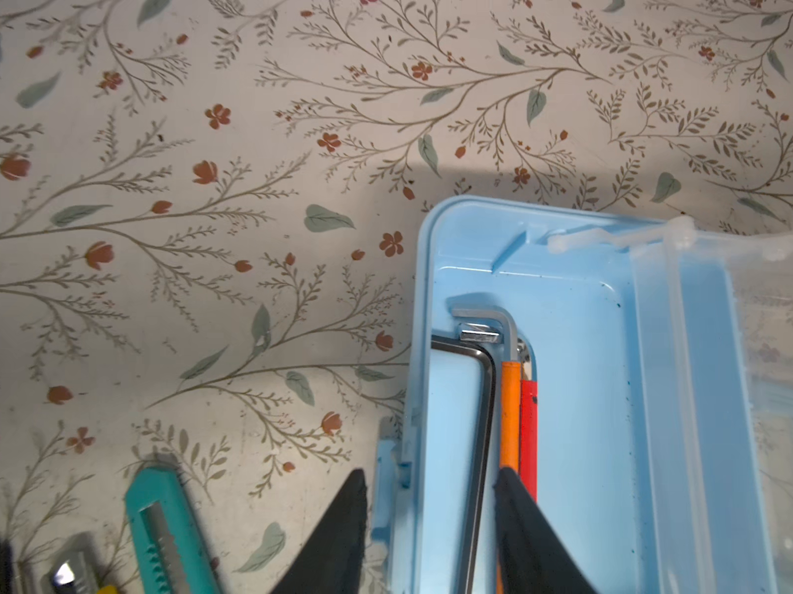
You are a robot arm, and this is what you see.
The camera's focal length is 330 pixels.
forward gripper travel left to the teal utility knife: 4 cm
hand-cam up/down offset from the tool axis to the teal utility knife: 9 cm down
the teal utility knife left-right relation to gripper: left
